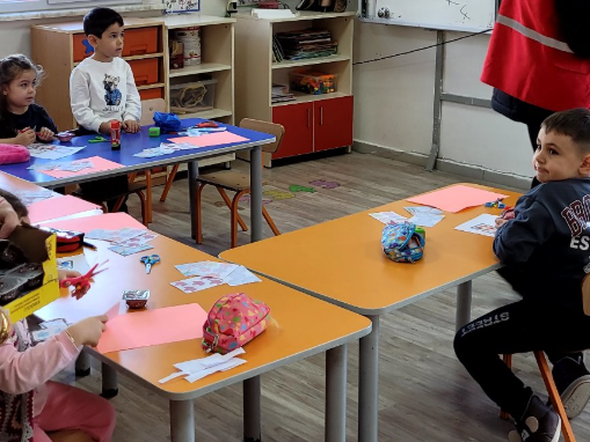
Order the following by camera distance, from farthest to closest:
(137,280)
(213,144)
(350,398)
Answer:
1. (213,144)
2. (350,398)
3. (137,280)

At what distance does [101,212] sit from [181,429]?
121 cm

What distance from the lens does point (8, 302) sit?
5.18 ft

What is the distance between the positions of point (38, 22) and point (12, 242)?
433 cm

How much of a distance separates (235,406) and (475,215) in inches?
40.1

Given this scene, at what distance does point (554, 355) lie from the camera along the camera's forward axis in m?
3.00

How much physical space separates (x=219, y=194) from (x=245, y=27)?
1.24 m

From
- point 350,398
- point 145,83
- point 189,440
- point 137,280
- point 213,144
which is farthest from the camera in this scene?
point 145,83

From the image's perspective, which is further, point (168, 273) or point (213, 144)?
point (213, 144)

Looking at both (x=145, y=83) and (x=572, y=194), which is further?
(x=145, y=83)

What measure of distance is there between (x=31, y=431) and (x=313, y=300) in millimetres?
766

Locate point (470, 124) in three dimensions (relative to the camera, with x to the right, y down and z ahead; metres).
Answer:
(1.08, -0.60, 6.11)

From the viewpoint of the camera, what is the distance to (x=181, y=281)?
262cm

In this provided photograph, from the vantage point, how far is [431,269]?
2.82m

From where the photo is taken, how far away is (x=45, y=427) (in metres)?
2.41

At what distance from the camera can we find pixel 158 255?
2.82 metres

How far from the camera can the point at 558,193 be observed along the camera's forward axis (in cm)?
285

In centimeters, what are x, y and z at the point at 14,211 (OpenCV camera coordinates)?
(-52, -2, 181)

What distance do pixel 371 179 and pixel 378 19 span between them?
42.7 inches

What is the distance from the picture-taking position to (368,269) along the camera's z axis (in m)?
2.82

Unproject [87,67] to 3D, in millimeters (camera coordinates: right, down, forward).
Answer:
(-960, -710, 4509)

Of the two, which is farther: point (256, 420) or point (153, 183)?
point (153, 183)

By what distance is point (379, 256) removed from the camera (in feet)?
9.58
